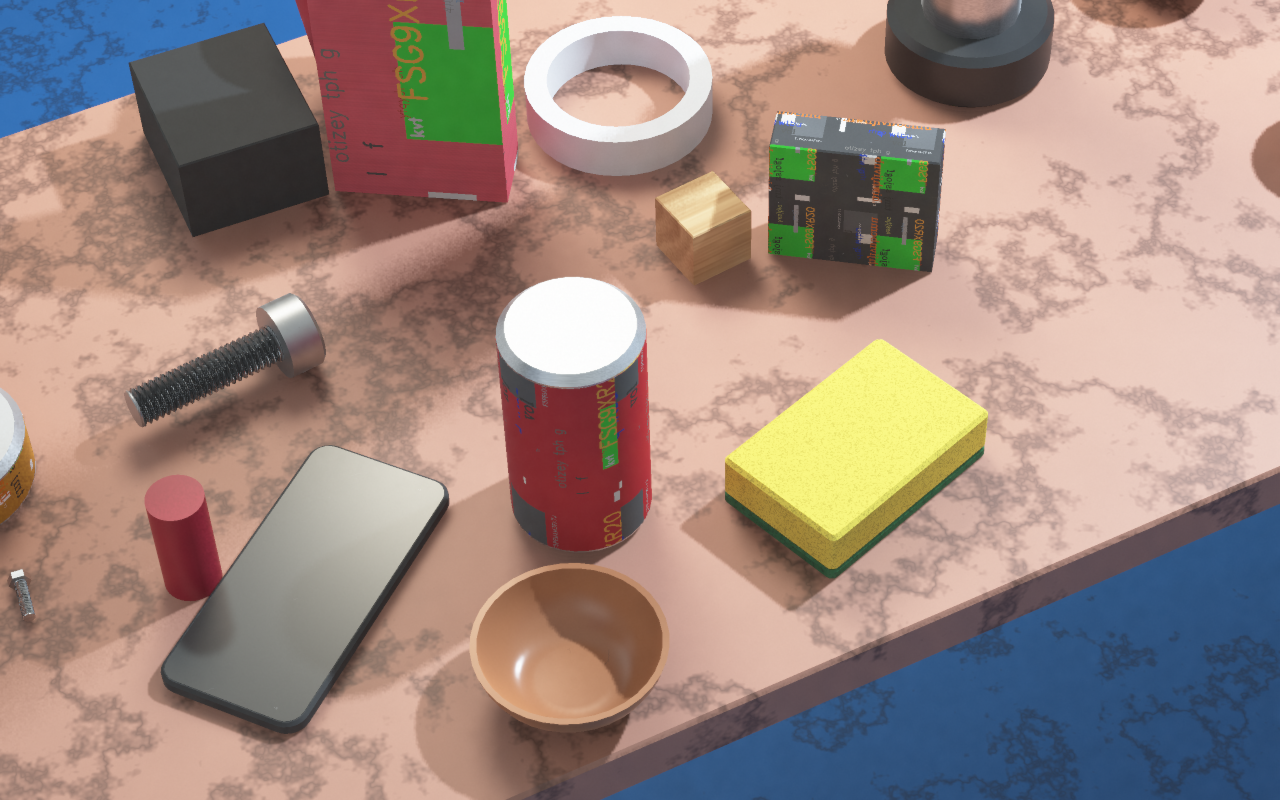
**Question:** Of point (x=296, y=27) and the can @ (x=576, y=413), is the latter farther from the camera? Answer yes or no.
**Answer:** no

**Question:** Which of the phone @ (x=305, y=589) or point (x=124, y=85) is the shorter distance from the camera?
**Answer:** the phone @ (x=305, y=589)

**Question:** Where along the depth axis is the cube @ (x=703, y=228), counting from the camera? In m, please.
**Answer:** approx. 1.36m

**Question:** Give the 3D distance separating the cube @ (x=703, y=228) and the can @ (x=576, y=413). In m, please.
**Answer:** approx. 0.20m

**Question:** Guess how far point (x=472, y=103) is from the lens. In m, please.
**Answer:** approx. 1.38m

**Question:** I want to know how far point (x=292, y=26) is from the camera. In m, please.
**Answer:** approx. 2.45m

**Question:** Give me the range from the camera to point (x=932, y=650). In m, please.
**Answer:** approx. 1.26m

